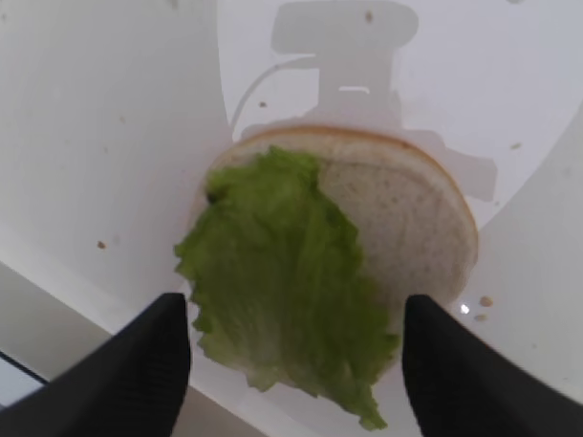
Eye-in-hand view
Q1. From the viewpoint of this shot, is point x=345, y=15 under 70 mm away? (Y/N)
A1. N

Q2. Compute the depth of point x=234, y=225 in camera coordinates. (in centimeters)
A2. 13.1 cm

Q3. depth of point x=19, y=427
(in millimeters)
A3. 66 mm

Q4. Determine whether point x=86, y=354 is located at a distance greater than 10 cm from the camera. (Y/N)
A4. Y

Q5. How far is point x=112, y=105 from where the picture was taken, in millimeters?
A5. 145 mm

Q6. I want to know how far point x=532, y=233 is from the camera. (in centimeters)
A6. 14.5 cm

